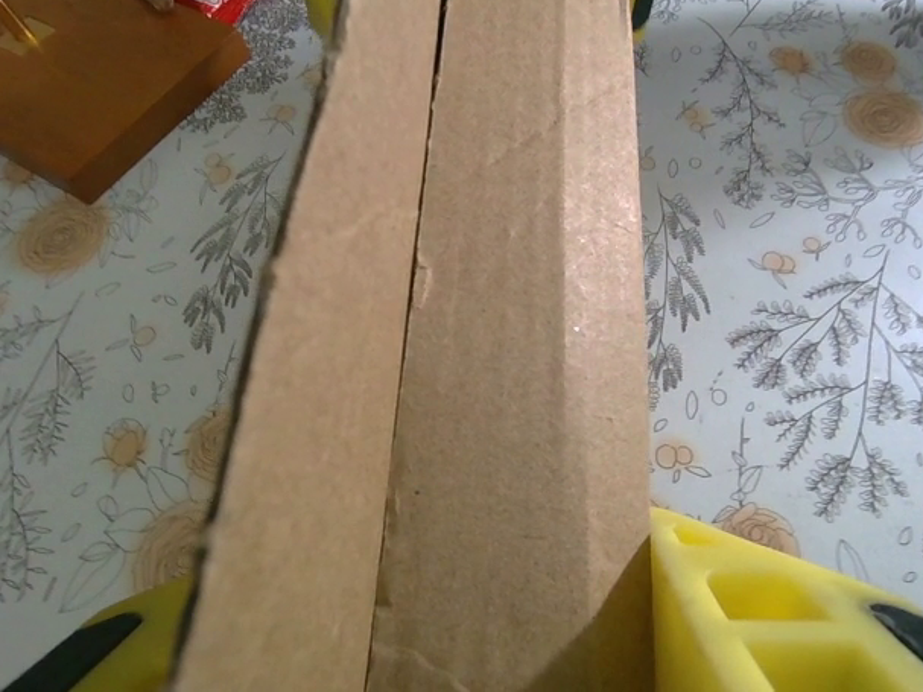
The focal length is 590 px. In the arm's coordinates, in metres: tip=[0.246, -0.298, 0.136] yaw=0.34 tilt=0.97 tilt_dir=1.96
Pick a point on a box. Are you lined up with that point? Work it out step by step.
Box: at (431, 525)
Where the gripper would land if it went straight down: (503, 544)
Error right in the image ≈ -0.007 m
Error up in the image ≈ -0.002 m
Image right, in the arm's axes = (cos(yaw), sin(yaw)) = (cos(0.34), sin(0.34)) = (0.943, 0.333)
Image up, in the arm's axes = (-sin(yaw), cos(yaw)) = (-0.333, 0.943)
Move = error right * image right + error up * image up = -0.007 * (0.943, 0.333) + (-0.002) * (-0.333, 0.943) = (-0.006, -0.004) m
Target = tip + move = (0.246, -0.298) + (-0.006, -0.004) = (0.240, -0.302) m
Length of the move = sqrt((-0.006)^2 + (-0.004)^2) = 0.007 m
Lined up (within 0.02 m)? 0.007 < 0.02, so yes
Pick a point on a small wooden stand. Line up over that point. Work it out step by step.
Small wooden stand: at (116, 72)
Where the gripper would land if it went straight down: (503, 544)
Error right in the image ≈ -0.202 m
Error up in the image ≈ 0.252 m
Image right, in the arm's axes = (cos(yaw), sin(yaw)) = (cos(0.34), sin(0.34)) = (0.943, 0.333)
Image up, in the arm's axes = (-sin(yaw), cos(yaw)) = (-0.333, 0.943)
Move = error right * image right + error up * image up = -0.202 * (0.943, 0.333) + 0.252 * (-0.333, 0.943) = (-0.274, 0.170) m
Target = tip + move = (0.246, -0.298) + (-0.274, 0.170) = (-0.028, -0.128) m
Length of the move = sqrt((-0.274)^2 + 0.170^2) = 0.322 m
Lined up before the move (within 0.02 m)? 0.322 >= 0.02, so no
